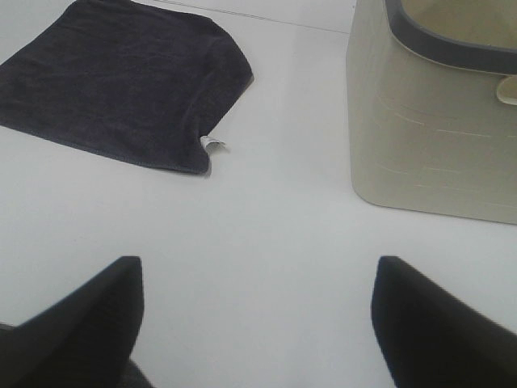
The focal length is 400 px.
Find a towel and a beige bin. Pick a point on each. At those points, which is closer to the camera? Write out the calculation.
Towel: at (121, 80), depth ≈ 55.7 cm
Beige bin: at (433, 129), depth ≈ 35.1 cm
Comparison: 35.1 < 55.7
Closer: beige bin
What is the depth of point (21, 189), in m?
0.431
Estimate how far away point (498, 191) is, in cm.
40.5
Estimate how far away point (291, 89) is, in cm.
57.7
